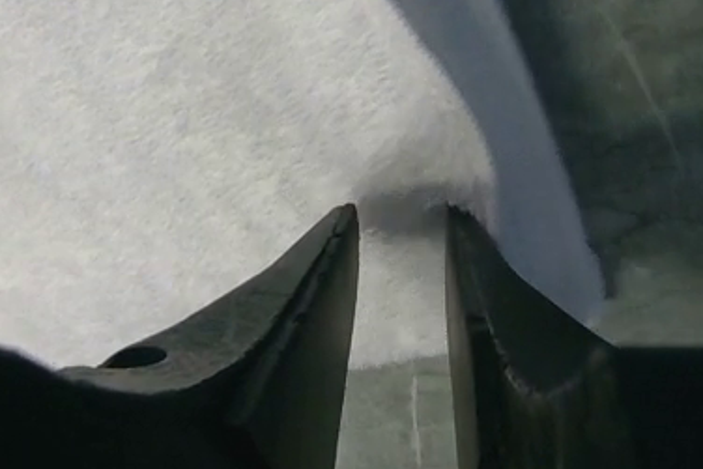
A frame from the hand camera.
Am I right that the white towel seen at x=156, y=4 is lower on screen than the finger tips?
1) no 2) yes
1
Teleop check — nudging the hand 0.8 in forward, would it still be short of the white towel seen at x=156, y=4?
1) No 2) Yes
2
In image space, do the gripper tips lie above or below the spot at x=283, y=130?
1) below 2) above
1
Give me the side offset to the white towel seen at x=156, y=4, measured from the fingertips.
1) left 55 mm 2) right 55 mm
1
